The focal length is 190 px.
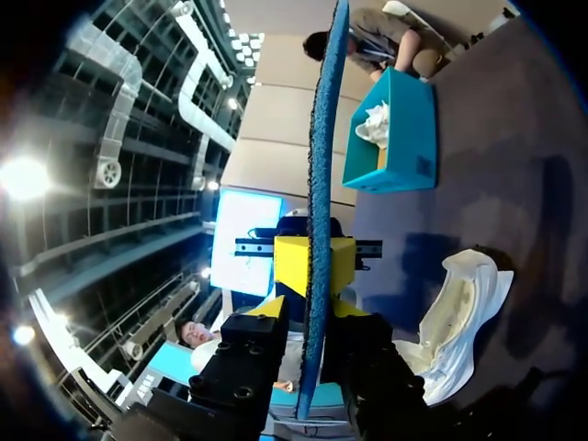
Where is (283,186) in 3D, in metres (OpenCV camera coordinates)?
(-0.250, -0.410, 2.002)

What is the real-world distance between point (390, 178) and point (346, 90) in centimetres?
230.7

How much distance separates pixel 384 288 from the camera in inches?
21.29

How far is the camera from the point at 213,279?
1833mm

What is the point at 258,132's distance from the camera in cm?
208.2

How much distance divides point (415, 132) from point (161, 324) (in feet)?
20.834

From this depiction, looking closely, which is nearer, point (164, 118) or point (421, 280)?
point (421, 280)

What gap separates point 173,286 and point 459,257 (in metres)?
6.509

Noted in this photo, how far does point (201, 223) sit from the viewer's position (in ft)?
19.675

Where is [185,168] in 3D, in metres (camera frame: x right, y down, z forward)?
(-3.762, -1.768, 4.929)

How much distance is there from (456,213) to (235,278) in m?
1.974

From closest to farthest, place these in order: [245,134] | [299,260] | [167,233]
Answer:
[299,260], [245,134], [167,233]

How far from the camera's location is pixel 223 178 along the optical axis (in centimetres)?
193.1

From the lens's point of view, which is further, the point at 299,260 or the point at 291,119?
the point at 291,119

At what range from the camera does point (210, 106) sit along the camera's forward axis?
15.633 ft

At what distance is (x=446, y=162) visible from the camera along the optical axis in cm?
33.5

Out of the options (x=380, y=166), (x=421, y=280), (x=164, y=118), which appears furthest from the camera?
(x=164, y=118)

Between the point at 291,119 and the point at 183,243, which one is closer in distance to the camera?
the point at 291,119

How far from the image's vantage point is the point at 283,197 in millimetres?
1976

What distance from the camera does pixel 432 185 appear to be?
1.228 ft

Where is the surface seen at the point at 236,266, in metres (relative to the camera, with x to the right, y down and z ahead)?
(-0.727, 0.422, 1.872)

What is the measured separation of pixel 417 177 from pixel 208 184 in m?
6.755

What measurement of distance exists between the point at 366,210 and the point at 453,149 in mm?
514
